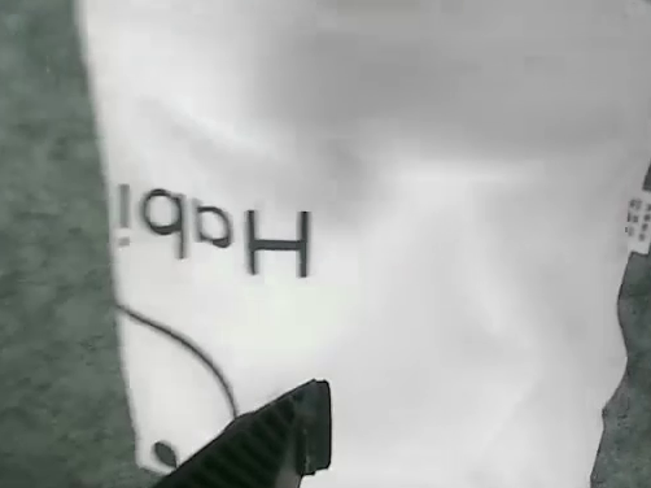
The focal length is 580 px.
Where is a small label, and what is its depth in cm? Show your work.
Position in the image: (642, 219)
Opposite edges: (634, 252), (649, 191)
Size in pixels = √((649 - 634)² + (252 - 191)²) = 63 px
Physical size ≈ 1.8 cm
Distance = focal length × physical size / size in pixels = 580 × 1.8 / 63 = 16.6 cm
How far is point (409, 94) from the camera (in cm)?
15.7
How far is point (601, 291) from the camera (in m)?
0.177
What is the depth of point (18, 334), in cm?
20.1
